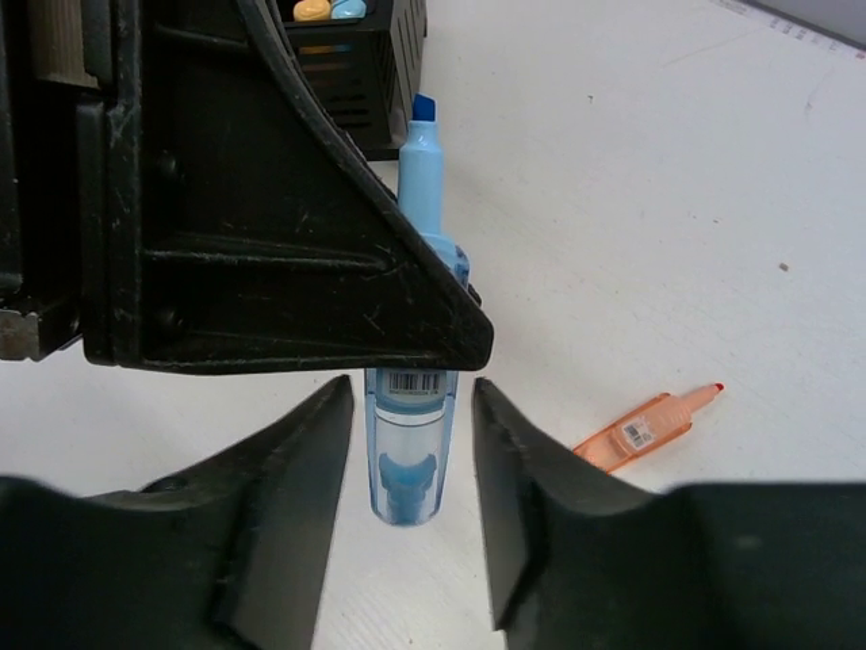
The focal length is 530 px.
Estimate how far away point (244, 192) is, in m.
0.108
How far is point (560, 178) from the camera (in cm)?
41.8
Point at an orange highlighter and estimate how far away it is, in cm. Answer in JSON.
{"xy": [663, 419], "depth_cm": 32.0}
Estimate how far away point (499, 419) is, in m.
0.112
